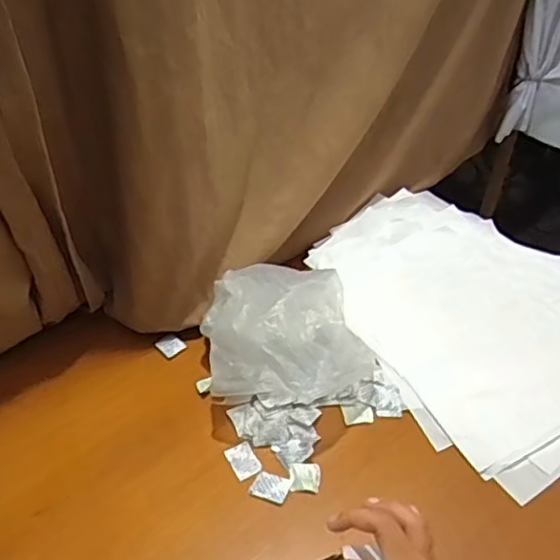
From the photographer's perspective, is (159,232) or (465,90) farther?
(465,90)

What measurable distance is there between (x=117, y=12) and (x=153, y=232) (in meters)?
0.237

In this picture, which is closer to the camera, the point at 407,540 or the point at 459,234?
the point at 407,540

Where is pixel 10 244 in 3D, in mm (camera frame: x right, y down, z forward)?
(-294, -38, 685)

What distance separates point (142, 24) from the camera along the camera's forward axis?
566mm

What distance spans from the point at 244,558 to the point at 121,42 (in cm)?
50.0

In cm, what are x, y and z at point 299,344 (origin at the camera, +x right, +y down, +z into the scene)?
(2.0, 6.9, 66.9)

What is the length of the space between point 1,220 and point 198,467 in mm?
338

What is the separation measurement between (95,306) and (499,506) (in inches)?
20.71

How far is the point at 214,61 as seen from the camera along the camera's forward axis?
2.122 ft

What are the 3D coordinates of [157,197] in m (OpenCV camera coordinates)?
(-0.132, -0.090, 0.679)

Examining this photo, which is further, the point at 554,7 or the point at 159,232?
the point at 554,7

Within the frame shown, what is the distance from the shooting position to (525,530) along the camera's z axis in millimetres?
620

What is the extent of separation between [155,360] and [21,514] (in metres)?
0.230

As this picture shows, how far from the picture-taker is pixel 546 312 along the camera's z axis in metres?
0.794

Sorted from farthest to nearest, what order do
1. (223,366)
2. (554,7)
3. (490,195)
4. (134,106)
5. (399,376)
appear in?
(490,195), (554,7), (399,376), (223,366), (134,106)

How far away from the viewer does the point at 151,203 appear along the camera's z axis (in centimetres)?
68.1

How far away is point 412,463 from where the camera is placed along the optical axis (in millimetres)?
680

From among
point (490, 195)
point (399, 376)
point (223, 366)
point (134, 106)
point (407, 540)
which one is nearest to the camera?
point (407, 540)

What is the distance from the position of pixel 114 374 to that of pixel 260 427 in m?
0.201

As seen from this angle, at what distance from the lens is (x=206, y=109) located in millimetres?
664

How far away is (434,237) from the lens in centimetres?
88.0

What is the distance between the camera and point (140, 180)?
66.3cm
